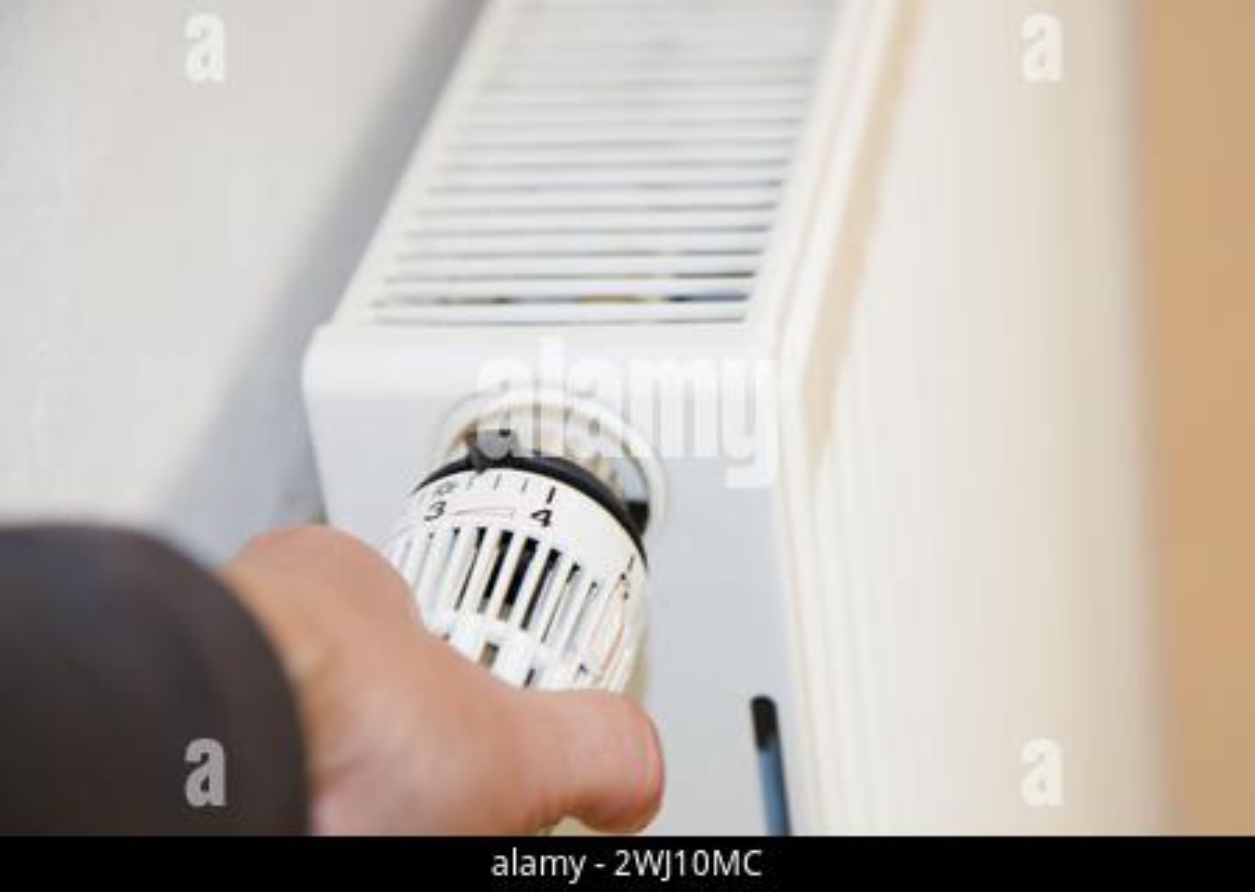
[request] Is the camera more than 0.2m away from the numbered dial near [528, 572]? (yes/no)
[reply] Yes.
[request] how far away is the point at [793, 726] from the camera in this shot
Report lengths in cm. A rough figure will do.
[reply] That's 61cm.
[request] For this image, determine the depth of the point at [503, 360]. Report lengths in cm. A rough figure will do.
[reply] Roughly 58cm from the viewpoint.
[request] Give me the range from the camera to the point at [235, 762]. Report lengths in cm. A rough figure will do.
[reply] The depth is 40cm.
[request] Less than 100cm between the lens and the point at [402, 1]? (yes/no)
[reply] Yes.
